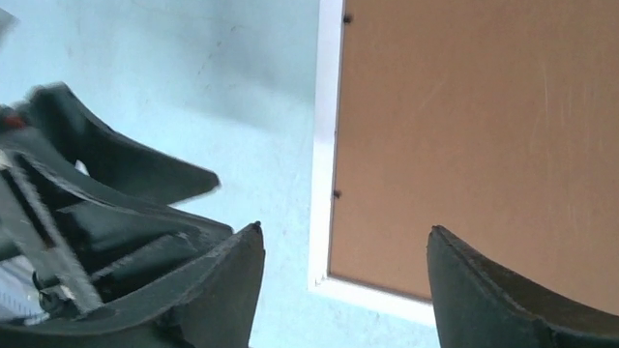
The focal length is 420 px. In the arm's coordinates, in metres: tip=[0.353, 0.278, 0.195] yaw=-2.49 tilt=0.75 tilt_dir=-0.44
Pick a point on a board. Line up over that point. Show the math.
Board: pixel (554, 117)
Going straight down, the gripper lands at: (436, 158)
Offset right in the image ≈ 0.072 m
Offset up in the image ≈ 0.030 m
Image right, in the arm's axes = (cos(yaw), sin(yaw)) = (cos(-2.49), sin(-2.49)) = (-0.795, -0.606)
Image up, in the arm's axes = (-sin(yaw), cos(yaw)) = (0.606, -0.795)
Move = offset right × image right + offset up × image up = 0.072 × (-0.795, -0.606) + 0.030 × (0.606, -0.795) = (-0.039, -0.067) m
Target = tip + move = (0.353, 0.278) + (-0.039, -0.067) = (0.314, 0.211) m
Length of the move = √((-0.039)² + (-0.067)²) = 0.078 m
Lined up to begin with (within 0.02 m)? 0.078 ≥ 0.02, so no
